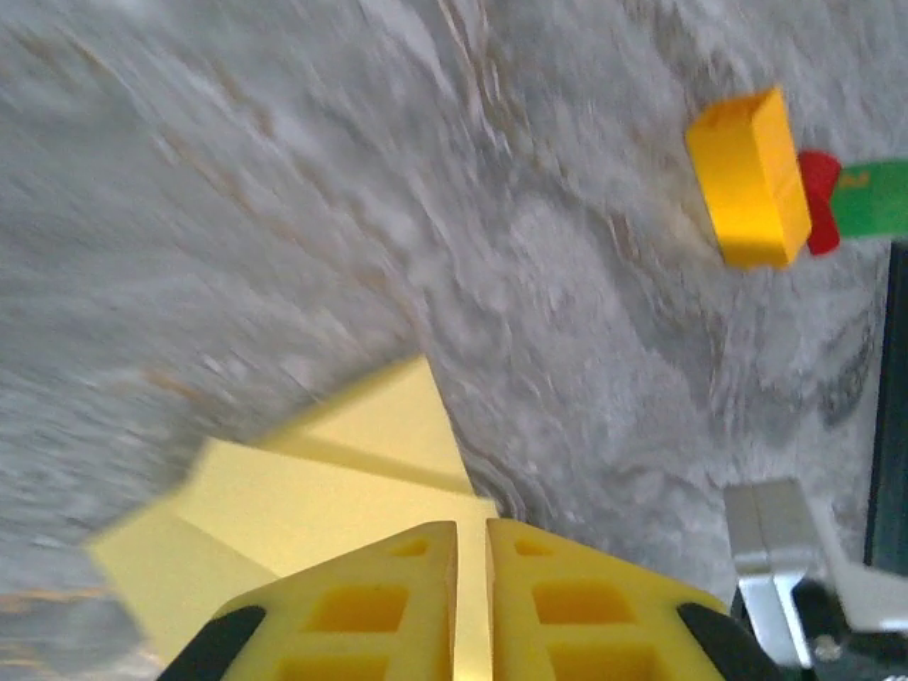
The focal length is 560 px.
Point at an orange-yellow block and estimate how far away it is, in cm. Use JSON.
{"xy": [739, 142], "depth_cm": 24.4}
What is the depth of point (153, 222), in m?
0.13
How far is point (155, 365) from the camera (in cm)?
13.1
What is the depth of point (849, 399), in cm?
42.8
